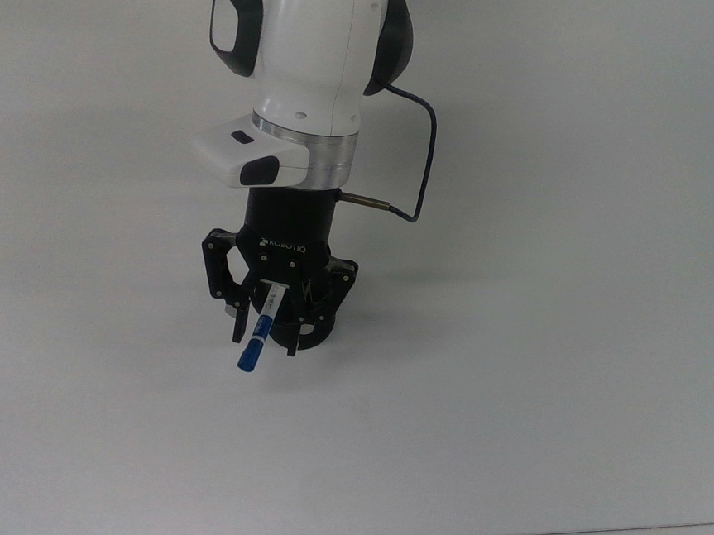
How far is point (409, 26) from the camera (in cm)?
67.4
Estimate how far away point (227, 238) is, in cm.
65.1
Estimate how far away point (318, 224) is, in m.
0.617
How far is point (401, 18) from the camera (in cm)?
66.2
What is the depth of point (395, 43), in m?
0.660
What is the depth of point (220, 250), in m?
0.652
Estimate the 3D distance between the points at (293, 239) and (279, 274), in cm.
5.5
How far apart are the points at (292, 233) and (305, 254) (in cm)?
3.9
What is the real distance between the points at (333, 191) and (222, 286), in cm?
13.7
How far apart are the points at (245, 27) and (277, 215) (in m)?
0.150
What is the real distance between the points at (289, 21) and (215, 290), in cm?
25.5
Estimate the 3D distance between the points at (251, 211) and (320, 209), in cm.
5.9
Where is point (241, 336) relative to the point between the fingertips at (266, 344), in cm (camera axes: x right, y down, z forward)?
-2.2, -0.9, -0.5
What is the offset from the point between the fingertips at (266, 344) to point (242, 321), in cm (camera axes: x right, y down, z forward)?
-1.9, -2.4, -1.9
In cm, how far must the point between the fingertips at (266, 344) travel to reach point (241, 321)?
3.7
